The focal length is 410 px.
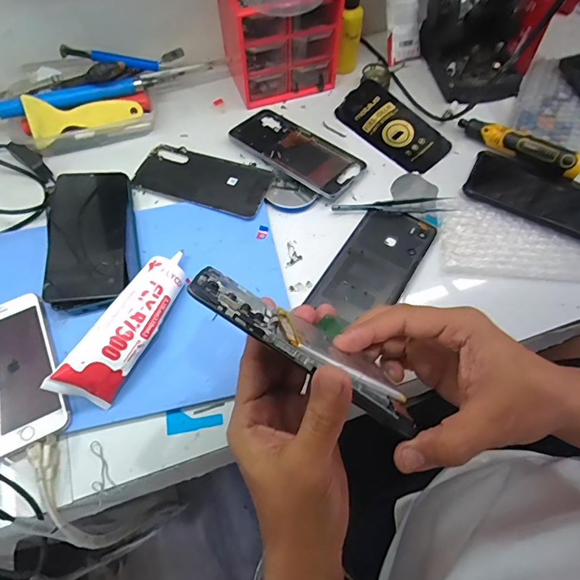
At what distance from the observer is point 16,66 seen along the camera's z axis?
489mm

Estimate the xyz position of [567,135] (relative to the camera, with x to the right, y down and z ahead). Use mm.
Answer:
(346, -192, 511)

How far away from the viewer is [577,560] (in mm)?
241

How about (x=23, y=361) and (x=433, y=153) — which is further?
(x=433, y=153)

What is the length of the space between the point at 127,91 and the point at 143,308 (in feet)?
0.97

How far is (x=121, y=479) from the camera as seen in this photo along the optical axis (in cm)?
33.3

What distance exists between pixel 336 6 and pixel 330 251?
0.30 meters

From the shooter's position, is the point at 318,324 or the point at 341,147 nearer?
the point at 318,324

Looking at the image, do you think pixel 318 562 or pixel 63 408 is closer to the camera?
pixel 318 562

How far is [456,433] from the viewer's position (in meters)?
0.24

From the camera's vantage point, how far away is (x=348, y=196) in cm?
47.4

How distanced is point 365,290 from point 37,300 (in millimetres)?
316

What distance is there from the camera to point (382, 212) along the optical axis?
1.484 feet

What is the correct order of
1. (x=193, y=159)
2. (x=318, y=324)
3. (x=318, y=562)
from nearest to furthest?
(x=318, y=562) → (x=318, y=324) → (x=193, y=159)

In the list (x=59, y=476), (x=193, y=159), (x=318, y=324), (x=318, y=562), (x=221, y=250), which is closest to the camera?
(x=318, y=562)

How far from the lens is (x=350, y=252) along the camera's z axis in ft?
1.42

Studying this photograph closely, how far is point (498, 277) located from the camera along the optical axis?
41.5 centimetres

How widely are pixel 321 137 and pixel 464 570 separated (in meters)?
0.45

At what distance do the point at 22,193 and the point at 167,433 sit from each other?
1.084 ft

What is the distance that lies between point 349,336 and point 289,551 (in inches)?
5.14

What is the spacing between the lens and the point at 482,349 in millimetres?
260

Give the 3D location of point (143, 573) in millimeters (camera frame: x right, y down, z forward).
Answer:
(-336, 651, 946)

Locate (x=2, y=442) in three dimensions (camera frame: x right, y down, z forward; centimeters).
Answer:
(-23.4, 12.4, 33.4)
